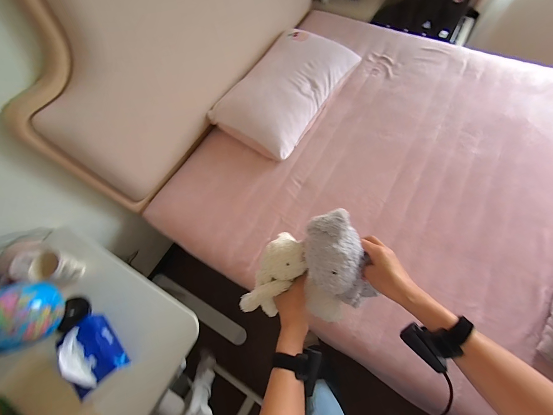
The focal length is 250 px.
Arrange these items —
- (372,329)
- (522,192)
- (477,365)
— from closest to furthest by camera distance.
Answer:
(477,365), (372,329), (522,192)

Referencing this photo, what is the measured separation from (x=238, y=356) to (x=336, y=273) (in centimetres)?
105.4

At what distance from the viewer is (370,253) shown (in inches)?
17.27

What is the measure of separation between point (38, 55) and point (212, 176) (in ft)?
1.975

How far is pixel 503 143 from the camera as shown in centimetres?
101.7

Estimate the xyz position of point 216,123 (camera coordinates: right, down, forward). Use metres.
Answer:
(-0.265, -0.368, 1.094)

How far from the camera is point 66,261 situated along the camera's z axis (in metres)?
0.675

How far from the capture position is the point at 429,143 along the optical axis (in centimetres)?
104.2

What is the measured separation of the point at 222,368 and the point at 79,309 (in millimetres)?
741

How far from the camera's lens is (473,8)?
5.094 ft

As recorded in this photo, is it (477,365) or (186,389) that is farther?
(186,389)

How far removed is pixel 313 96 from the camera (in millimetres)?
1105

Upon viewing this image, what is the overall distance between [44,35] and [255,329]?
1.308 m

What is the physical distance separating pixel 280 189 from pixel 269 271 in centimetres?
54.7

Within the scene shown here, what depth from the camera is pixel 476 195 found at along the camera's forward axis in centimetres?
94.3

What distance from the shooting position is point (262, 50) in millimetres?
1423

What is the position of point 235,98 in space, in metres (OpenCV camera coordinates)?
(-0.173, -0.453, 1.041)

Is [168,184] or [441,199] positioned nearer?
[441,199]

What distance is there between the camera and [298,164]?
41.27 inches

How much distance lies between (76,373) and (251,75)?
1157 millimetres

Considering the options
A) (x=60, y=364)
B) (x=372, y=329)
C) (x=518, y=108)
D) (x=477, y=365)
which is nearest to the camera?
(x=477, y=365)

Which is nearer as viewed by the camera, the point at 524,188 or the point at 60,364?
the point at 60,364

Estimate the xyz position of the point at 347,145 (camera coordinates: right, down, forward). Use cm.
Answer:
(30.8, -27.0, 108.1)
